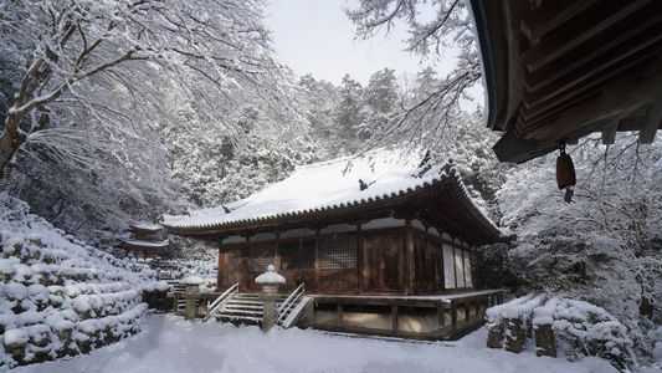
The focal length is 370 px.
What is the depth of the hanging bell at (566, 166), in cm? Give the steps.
Edge pixels: (564, 148), (566, 188)
Physical span ~ 31.9 cm
Apparent span = sqrt((566 - 564)**2 + (188 - 148)**2) = 40 px
Distance = focal length * physical span / apparent span = 370 * 31.9 / 40 = 295.1 cm
